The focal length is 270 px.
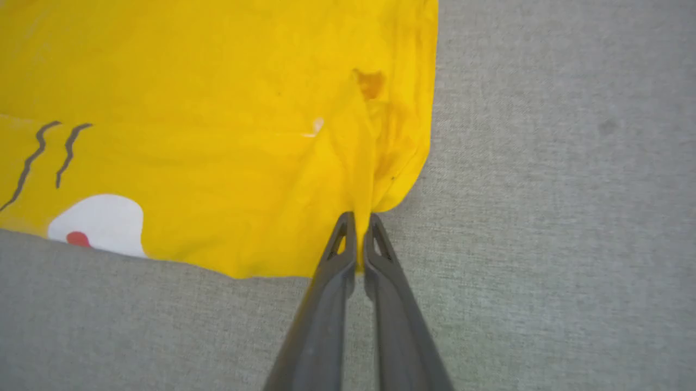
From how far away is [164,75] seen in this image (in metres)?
0.172

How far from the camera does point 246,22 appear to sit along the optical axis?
0.171m

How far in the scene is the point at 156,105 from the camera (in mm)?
167

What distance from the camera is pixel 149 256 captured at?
0.145 metres

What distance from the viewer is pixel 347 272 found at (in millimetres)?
76

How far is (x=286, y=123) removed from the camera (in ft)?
0.488

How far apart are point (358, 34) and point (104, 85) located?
0.177 meters

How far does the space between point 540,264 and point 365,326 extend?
82 millimetres

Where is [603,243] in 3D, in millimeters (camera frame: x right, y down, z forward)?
(113, 22, 115)

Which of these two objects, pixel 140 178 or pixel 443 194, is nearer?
pixel 443 194

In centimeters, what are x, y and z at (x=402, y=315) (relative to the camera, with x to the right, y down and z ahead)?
(1.3, 2.8, 6.3)

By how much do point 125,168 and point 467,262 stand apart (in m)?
0.193

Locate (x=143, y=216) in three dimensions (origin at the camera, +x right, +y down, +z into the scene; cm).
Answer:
(-11.3, 1.3, 14.7)

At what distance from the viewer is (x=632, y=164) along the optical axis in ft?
0.398

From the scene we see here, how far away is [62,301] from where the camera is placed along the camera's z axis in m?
0.154

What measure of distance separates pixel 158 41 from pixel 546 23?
0.795 feet

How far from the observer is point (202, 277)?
141 mm

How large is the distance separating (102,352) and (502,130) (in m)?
0.247

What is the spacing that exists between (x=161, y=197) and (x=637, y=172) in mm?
240

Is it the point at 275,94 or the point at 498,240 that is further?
the point at 275,94

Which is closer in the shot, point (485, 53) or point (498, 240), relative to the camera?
point (498, 240)
